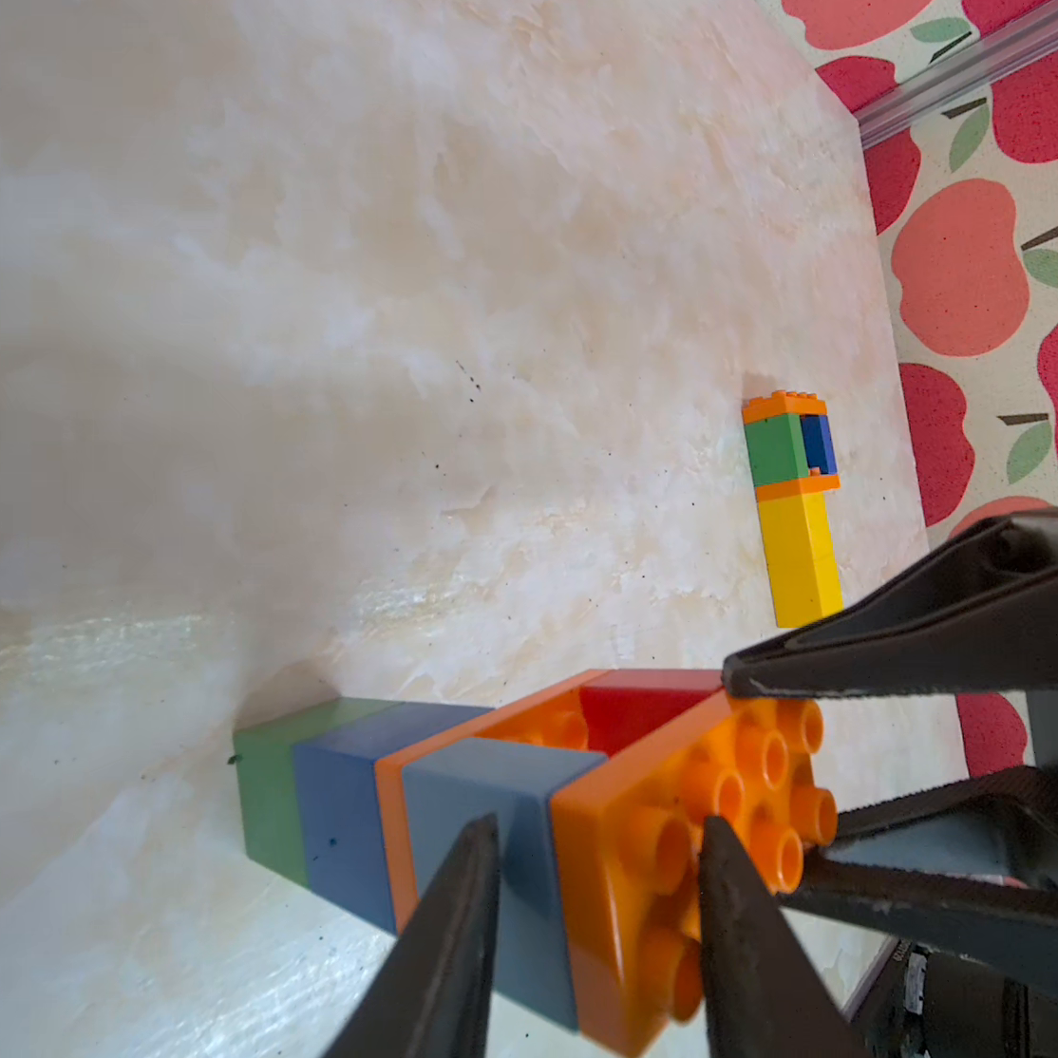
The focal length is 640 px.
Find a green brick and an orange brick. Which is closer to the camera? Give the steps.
Green brick: at (263, 746), depth ~ 16.3 cm
Orange brick: at (726, 762), depth ~ 10.7 cm
Compare the depths: 10.7 < 16.3
Answer: orange brick
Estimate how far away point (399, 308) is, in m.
0.236
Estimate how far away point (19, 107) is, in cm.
16.1
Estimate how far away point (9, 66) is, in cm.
16.1
